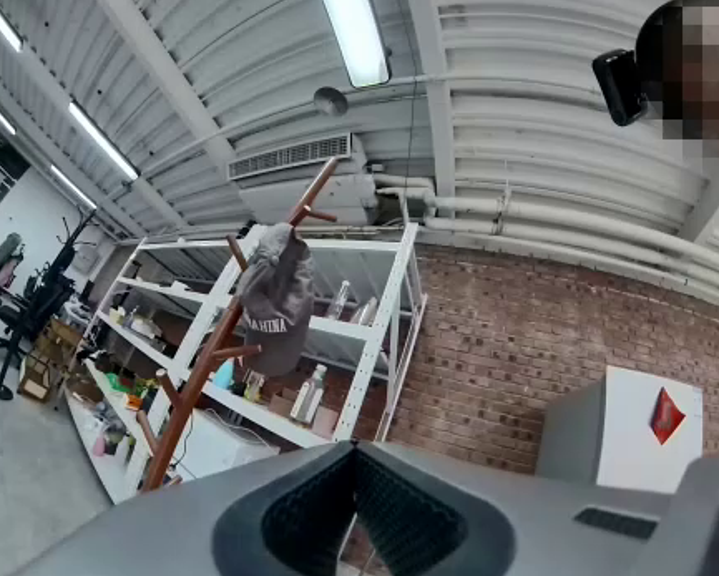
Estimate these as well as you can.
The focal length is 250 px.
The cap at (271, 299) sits 39cm from the camera.
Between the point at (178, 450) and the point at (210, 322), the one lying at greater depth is the point at (210, 322).
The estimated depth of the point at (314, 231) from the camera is 218cm.
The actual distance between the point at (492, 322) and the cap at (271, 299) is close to 145cm.
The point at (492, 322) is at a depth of 145cm.
